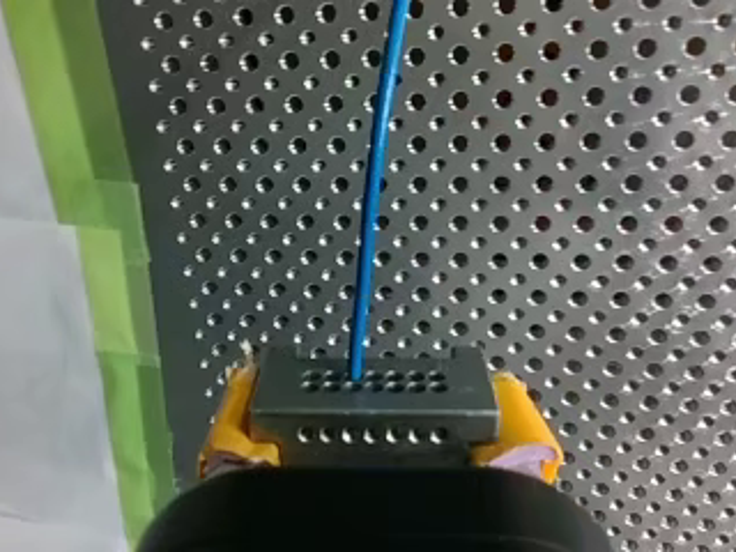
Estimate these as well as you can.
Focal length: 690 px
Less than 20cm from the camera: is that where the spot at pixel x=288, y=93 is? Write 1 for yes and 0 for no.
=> 0
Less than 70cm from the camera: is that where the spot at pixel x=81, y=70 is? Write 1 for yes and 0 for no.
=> 1
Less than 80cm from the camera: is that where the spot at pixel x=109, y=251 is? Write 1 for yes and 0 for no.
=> 1
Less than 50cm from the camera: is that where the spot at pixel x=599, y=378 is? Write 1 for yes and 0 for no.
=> 1
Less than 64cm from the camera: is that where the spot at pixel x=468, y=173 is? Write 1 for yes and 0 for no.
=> 1
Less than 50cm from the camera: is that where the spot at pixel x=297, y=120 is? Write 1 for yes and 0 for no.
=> 1
